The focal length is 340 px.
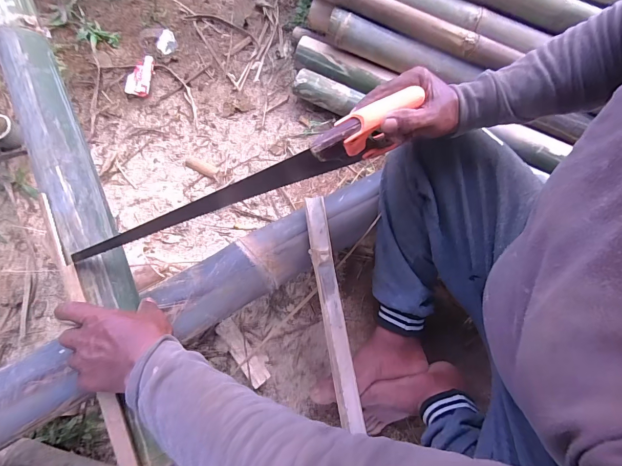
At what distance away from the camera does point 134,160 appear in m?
0.74

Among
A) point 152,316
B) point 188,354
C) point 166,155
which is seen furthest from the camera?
point 166,155

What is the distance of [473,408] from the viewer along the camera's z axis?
48.6 cm

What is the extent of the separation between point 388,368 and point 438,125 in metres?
0.40

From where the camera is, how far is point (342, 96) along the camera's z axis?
0.70 m

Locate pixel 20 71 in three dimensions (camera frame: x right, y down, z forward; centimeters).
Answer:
(-40.2, -22.3, 48.7)

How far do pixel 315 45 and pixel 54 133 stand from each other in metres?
0.51

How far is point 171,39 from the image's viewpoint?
0.81m

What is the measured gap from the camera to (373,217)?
577 mm

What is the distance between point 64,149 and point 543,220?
0.56 meters

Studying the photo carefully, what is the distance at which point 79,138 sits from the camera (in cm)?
47.5

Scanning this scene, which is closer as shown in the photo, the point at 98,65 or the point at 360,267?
the point at 360,267

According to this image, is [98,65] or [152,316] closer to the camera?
[152,316]

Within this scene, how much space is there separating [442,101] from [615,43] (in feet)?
0.55

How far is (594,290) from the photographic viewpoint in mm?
182

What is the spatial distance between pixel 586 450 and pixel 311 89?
0.70 meters

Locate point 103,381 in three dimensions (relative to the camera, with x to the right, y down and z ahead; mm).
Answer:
(-213, 154, 345)

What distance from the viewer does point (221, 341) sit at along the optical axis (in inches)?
23.83

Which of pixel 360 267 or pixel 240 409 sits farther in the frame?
pixel 360 267

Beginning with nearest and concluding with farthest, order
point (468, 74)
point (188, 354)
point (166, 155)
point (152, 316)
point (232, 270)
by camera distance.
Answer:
point (188, 354) < point (152, 316) < point (232, 270) < point (468, 74) < point (166, 155)

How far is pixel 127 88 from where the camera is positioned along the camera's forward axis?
2.528ft

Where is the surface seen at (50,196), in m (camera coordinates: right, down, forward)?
(-0.329, -0.046, 0.436)

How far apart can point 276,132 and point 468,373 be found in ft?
2.05
